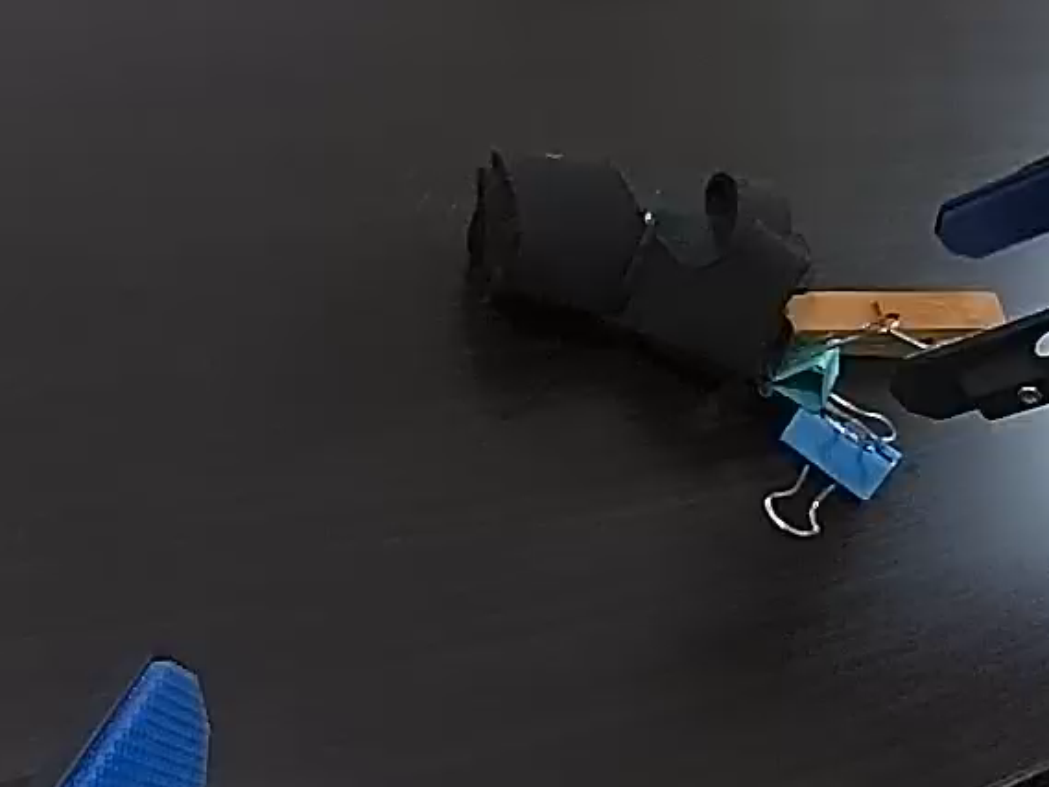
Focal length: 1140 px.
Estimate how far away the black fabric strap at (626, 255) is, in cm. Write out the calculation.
True size ≈ 7.5 cm
Endpoints: (470, 214), (791, 299)
Size in the image = √((791 - 470)² + (299 - 214)²) = 332 px
Distance = focal length · true size / size in the image = 1140 · 7.5 / 332 = 25.8 cm
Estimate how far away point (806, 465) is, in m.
0.261
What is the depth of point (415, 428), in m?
0.244
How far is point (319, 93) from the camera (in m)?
0.298
